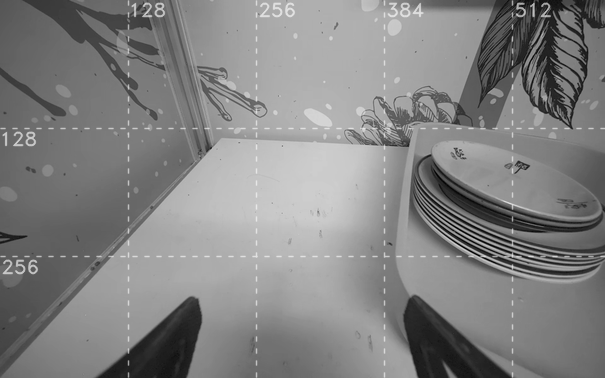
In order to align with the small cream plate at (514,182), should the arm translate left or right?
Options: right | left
right

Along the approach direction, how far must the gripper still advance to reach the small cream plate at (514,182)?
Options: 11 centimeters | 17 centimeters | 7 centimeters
17 centimeters

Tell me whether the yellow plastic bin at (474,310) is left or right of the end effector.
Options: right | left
right

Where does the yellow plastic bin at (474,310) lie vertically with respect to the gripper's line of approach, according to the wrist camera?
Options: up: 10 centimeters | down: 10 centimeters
down: 10 centimeters

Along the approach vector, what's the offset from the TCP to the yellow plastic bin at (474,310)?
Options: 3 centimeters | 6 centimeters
6 centimeters

